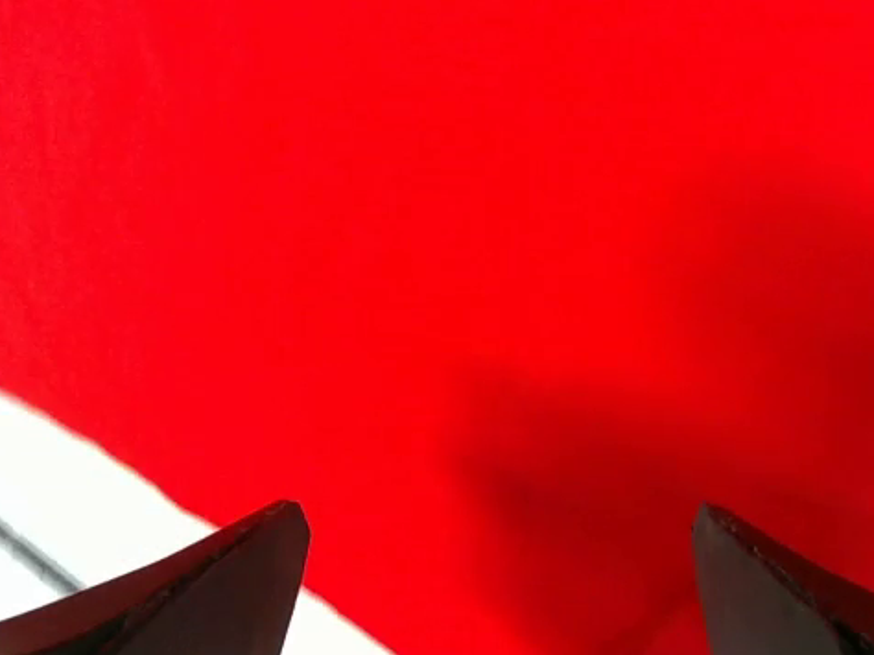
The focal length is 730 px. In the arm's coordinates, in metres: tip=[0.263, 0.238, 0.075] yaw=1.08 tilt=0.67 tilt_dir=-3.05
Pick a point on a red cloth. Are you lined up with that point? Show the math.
Red cloth: pixel (495, 273)
Spot straight below the gripper: (591, 434)
Offset right in the picture ≈ -0.028 m
Offset up in the picture ≈ 0.043 m
Picture right, in the arm's axes = (cos(yaw), sin(yaw)) = (cos(1.08), sin(1.08)) = (0.471, 0.882)
Picture up, in the arm's axes = (-sin(yaw), cos(yaw)) = (-0.882, 0.471)
Move = offset right × picture right + offset up × picture up = -0.028 × (0.471, 0.882) + 0.043 × (-0.882, 0.471) = (-0.051, -0.004) m
Target = tip + move = (0.263, 0.238) + (-0.051, -0.004) = (0.212, 0.234) m
Distance to move = √((-0.051)² + (-0.004)²) = 0.051 m
Lined up (within 0.02 m)? 0.051 ≥ 0.02, so no
